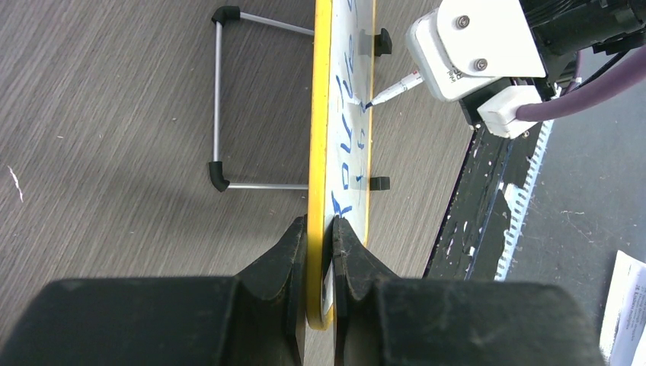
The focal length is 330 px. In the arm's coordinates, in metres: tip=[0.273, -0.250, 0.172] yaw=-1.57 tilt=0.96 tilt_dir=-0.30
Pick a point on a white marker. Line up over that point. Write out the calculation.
White marker: at (409, 85)
Spot straight below the gripper: (251, 208)
Offset right in the picture ≈ 0.105 m
Offset up in the picture ≈ 0.099 m
Picture right, in the arm's axes = (cos(yaw), sin(yaw)) = (cos(-1.57), sin(-1.57)) = (0.001, -1.000)
Picture up, in the arm's axes = (-sin(yaw), cos(yaw)) = (1.000, 0.001)
Move = offset right · picture right + offset up · picture up = 0.105 · (0.001, -1.000) + 0.099 · (1.000, 0.001) = (0.099, -0.105) m
Target = tip + move = (0.273, -0.250) + (0.099, -0.105) = (0.372, -0.355) m
Length of the move = √(0.099² + (-0.105)²) = 0.144 m
Lined up already (within 0.02 m)? 0.144 ≥ 0.02, so no
